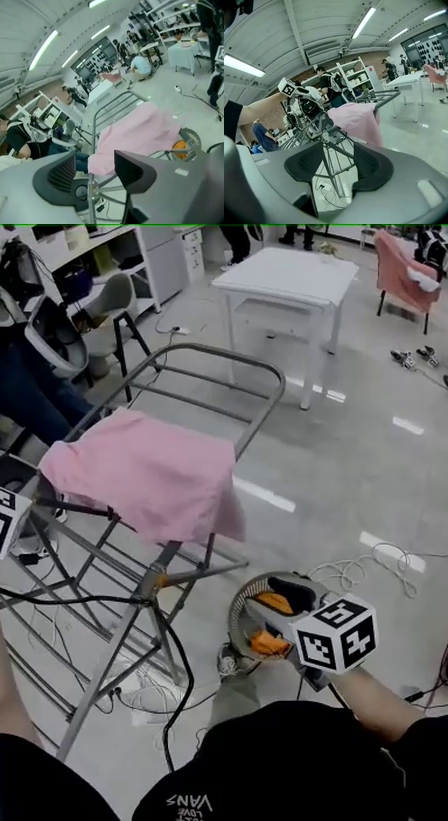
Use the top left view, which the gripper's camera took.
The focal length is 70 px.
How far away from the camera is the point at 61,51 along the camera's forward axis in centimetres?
236.2

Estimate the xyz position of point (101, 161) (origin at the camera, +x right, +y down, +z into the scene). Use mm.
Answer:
(-42, 246, 318)

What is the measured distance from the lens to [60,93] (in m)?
3.661

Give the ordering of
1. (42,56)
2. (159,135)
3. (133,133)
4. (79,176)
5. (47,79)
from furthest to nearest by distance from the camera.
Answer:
(47,79) → (42,56) → (79,176) → (133,133) → (159,135)

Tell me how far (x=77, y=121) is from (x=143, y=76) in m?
2.824

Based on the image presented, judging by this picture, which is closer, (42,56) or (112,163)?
(112,163)

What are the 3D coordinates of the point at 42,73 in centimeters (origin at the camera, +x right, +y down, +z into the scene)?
(-331.1, -201.7, 240.7)

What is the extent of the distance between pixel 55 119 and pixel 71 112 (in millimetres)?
1013

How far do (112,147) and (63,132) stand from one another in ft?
6.593

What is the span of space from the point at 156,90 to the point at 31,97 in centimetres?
409.1

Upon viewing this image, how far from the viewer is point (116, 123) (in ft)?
1.582

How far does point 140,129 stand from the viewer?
35.4 cm

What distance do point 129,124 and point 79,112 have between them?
3346 mm

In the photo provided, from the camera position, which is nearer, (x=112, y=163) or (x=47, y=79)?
(x=112, y=163)

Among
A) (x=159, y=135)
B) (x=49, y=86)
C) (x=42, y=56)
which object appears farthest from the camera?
(x=49, y=86)

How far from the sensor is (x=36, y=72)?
6.009 feet

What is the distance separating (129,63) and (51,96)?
3895 millimetres

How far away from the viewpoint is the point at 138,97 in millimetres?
557

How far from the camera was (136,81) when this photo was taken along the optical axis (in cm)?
251.9

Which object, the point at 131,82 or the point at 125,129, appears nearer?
the point at 125,129

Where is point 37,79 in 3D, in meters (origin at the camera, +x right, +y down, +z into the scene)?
(-3.503, -1.716, 2.261)

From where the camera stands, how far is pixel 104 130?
0.478 m

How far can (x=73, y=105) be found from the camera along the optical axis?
10.280ft
